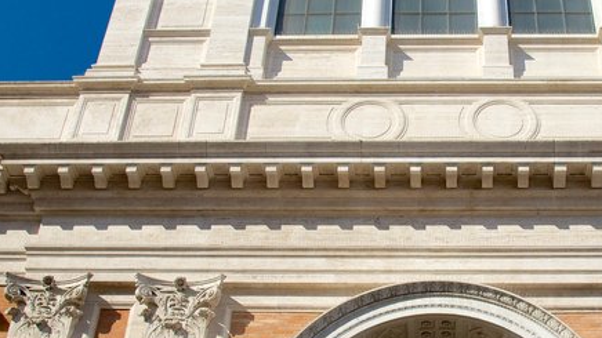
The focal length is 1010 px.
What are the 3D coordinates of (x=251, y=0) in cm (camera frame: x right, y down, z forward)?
(-78, -275, 1670)

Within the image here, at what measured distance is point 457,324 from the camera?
41.8ft

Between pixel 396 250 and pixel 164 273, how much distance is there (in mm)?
2985

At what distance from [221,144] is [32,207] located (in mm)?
2816

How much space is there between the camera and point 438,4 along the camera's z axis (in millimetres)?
16769

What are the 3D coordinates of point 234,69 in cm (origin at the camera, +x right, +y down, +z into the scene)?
(-99, -150, 1549)

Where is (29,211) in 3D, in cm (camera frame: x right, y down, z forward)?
(-365, 57, 1448)

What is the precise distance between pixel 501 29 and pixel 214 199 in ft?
17.5

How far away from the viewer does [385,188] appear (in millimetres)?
13567

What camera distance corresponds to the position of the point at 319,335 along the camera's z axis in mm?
12588

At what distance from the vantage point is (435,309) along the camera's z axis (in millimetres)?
12588

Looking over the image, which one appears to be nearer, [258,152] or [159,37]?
[258,152]

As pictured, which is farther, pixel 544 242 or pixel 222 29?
pixel 222 29

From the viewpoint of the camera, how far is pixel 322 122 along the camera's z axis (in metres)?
14.7

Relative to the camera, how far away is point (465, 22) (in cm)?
1638

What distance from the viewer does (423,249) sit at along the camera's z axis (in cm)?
1315

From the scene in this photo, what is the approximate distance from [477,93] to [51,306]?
6.48 m

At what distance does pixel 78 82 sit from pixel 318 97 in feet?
11.7

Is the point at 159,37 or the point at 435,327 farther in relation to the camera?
the point at 159,37

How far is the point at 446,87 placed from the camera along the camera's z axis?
14.8 m

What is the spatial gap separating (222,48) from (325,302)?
4850 millimetres
